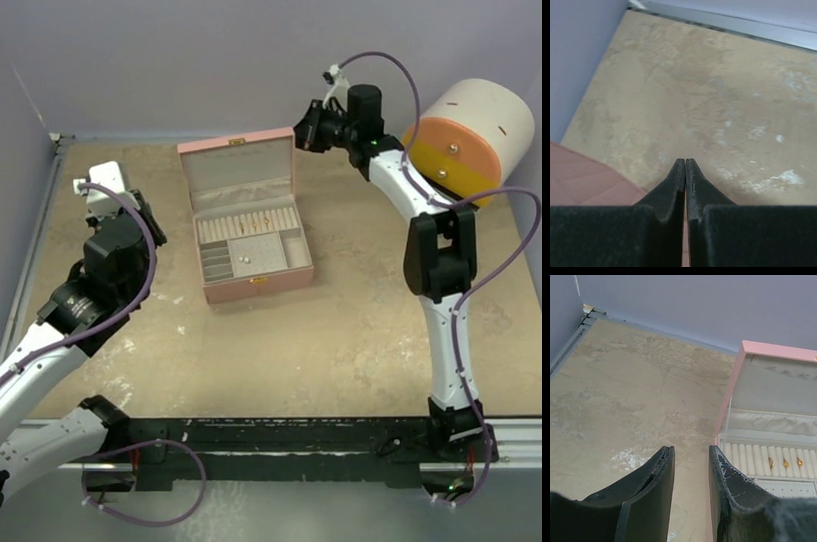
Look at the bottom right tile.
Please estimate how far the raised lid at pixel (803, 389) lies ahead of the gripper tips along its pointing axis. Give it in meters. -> Something like 0.187 m.
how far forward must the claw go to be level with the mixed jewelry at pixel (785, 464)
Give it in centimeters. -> About 13.0 cm.
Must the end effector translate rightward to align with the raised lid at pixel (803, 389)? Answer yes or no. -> yes
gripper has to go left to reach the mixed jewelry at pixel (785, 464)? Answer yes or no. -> no
